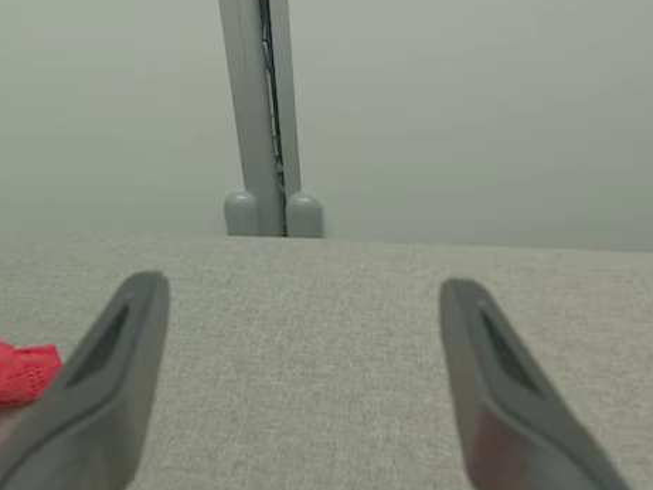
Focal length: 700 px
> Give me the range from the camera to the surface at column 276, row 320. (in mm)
356 millimeters.
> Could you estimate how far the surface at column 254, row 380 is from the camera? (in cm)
31.4 centimeters.
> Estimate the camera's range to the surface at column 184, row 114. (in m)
0.723 meters.
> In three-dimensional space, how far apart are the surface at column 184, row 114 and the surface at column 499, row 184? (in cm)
32.9 centimeters.
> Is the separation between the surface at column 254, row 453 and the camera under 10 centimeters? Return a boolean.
False
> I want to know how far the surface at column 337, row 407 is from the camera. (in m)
0.296 meters.
